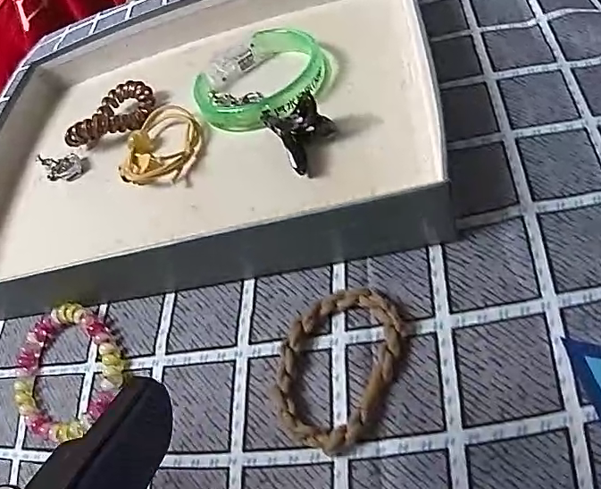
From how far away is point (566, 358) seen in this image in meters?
0.166

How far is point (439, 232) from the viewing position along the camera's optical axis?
0.203m

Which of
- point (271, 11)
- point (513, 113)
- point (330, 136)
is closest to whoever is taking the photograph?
point (513, 113)

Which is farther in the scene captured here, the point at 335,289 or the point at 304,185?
the point at 304,185

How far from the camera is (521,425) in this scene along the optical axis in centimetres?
16.0

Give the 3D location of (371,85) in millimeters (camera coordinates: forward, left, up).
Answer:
(274, -35, 82)

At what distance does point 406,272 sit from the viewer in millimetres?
207

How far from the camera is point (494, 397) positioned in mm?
169

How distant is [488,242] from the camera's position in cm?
20.2

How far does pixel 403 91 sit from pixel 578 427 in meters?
0.180

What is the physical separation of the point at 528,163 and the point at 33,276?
0.226 m

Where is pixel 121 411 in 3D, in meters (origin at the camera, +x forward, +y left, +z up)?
(0.098, 0.035, -0.031)

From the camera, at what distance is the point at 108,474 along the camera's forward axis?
0.086 m

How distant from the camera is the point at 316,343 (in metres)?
0.203

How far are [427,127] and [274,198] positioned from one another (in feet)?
0.254

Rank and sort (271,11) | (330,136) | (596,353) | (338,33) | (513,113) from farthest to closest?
1. (271,11)
2. (338,33)
3. (330,136)
4. (513,113)
5. (596,353)

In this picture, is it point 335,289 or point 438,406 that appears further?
point 335,289

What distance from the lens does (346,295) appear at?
8.04 inches

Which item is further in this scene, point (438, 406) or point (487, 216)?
point (487, 216)

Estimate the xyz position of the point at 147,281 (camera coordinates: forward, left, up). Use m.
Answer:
(0.234, 0.067, -0.016)

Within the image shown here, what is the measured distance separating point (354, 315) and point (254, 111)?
0.123 meters

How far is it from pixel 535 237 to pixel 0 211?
0.322 m

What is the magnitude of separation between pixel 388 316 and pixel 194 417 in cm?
8.5
